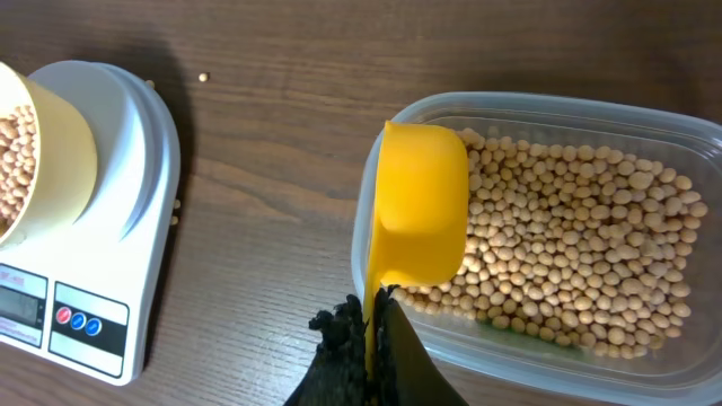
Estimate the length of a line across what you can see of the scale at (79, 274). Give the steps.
Real size ~ 21.8 cm
Opposite edges: (64, 364), (114, 66)
Size in pixels = sqrt((114 - 64)**2 + (364 - 66)**2) = 302 px
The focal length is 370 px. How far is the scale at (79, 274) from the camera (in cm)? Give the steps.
Depth = focal length * real size / size in pixels = 370 * 21.8 / 302 = 26.7 cm
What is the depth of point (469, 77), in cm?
23.2
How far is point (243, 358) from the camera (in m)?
0.251
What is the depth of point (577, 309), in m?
0.168
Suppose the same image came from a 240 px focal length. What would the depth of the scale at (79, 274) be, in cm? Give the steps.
Depth = focal length * real size / size in pixels = 240 * 21.8 / 302 = 17.3 cm
